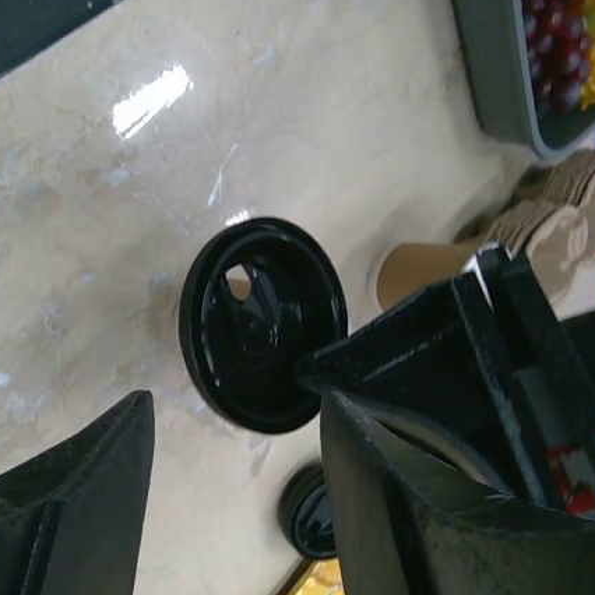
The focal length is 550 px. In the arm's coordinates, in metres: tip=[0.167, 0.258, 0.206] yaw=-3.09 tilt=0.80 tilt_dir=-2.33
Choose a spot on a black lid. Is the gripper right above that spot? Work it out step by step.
Black lid: at (240, 345)
Spot straight below the gripper: (19, 266)
Offset right in the image ≈ 0.052 m
Offset up in the image ≈ -0.017 m
Image right, in the arm's axes = (cos(yaw), sin(yaw)) = (cos(-3.09), sin(-3.09)) = (-0.999, -0.052)
Image up, in the arm's axes = (-sin(yaw), cos(yaw)) = (0.052, -0.999)
Move = offset right * image right + offset up * image up = 0.052 * (-0.999, -0.052) + (-0.017) * (0.052, -0.999) = (-0.053, 0.014) m
Target = tip + move = (0.167, 0.258) + (-0.053, 0.014) = (0.114, 0.272) m
Length of the move = sqrt((-0.053)^2 + 0.014^2) = 0.055 m
Lined up (within 0.02 m)? 0.055 >= 0.02, so no
